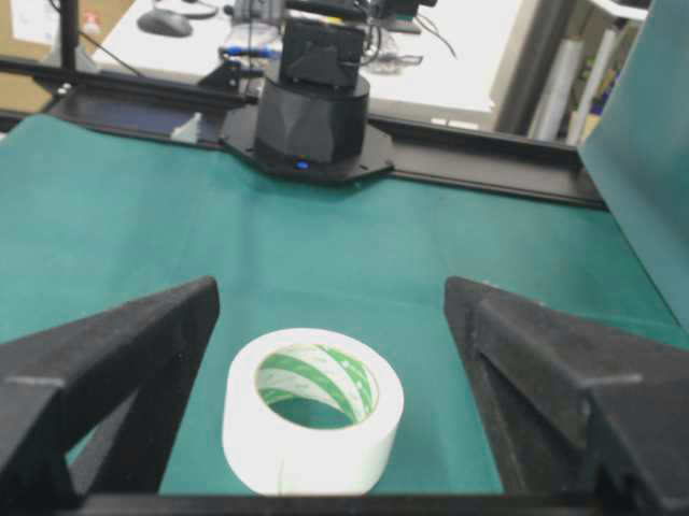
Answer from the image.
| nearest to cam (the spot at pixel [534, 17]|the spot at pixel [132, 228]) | the spot at pixel [132, 228] |
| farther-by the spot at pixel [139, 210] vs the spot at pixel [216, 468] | 25.3 cm |
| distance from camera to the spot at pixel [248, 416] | 40.2 cm |
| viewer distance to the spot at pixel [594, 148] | 94.1 cm |
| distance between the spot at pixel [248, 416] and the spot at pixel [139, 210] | 35.1 cm |
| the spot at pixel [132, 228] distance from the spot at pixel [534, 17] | 273.9 cm |
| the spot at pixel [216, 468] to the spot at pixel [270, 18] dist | 132.0 cm |
